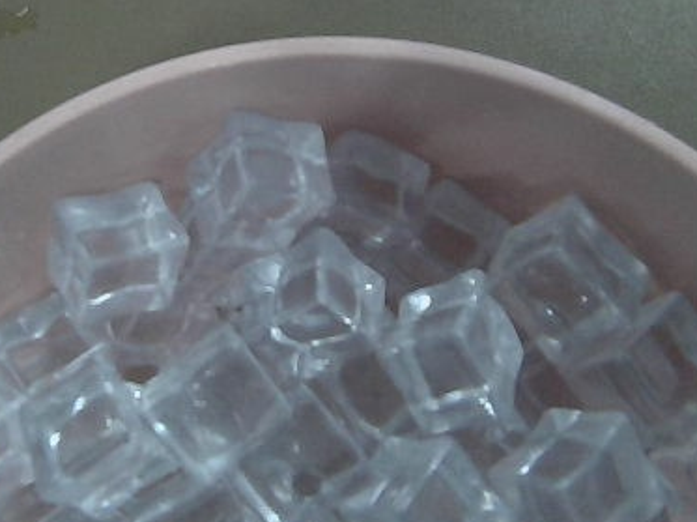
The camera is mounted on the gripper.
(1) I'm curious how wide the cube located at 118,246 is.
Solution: roughly 3.0 cm
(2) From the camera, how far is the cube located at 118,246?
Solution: Maybe 18.2 cm.
